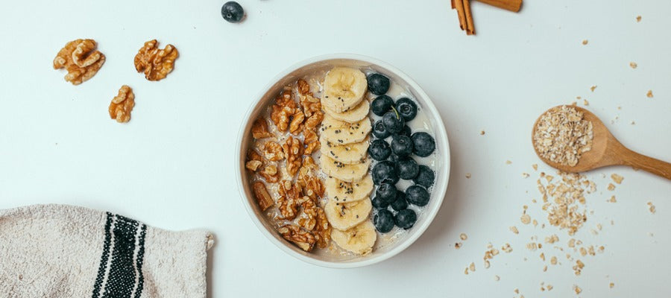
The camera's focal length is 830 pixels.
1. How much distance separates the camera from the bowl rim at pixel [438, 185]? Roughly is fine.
546 mm
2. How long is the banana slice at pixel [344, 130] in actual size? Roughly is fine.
33 mm
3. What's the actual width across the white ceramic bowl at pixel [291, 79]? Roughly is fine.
140 mm
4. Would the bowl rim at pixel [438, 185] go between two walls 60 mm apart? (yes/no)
no
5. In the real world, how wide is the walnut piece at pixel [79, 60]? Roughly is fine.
30 mm
